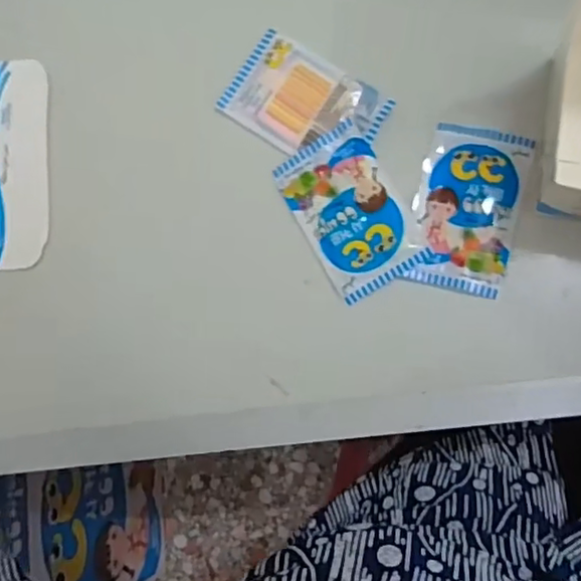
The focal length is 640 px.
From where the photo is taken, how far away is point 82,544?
0.834 m

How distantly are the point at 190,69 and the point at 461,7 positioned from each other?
18.6 cm

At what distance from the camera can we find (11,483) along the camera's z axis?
706 millimetres

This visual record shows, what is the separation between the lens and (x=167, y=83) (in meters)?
0.467

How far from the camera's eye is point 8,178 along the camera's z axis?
1.568 ft

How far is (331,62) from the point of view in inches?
17.35

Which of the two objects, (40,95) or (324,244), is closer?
(324,244)

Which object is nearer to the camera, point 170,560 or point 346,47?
point 346,47

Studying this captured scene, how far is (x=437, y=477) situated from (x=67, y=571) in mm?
555

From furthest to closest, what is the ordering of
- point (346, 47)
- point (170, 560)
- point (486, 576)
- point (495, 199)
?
1. point (170, 560)
2. point (346, 47)
3. point (495, 199)
4. point (486, 576)

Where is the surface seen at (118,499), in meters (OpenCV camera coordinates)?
(-0.249, 0.305, 0.934)

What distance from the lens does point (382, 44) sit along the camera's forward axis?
435mm

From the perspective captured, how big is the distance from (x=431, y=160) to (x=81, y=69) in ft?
0.820

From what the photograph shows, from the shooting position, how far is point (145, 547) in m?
0.986

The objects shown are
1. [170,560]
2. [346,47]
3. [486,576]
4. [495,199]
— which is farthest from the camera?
[170,560]

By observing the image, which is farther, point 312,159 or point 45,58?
point 45,58

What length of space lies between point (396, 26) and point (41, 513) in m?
0.653

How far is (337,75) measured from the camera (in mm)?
437

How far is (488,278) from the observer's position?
1.297 feet

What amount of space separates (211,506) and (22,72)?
0.771 metres

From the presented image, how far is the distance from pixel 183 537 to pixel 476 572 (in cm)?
83.3

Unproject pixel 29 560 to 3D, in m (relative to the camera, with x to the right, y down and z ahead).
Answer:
(-0.292, 0.306, 0.727)

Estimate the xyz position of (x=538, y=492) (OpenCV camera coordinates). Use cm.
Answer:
(17.9, 14.5, 43.3)
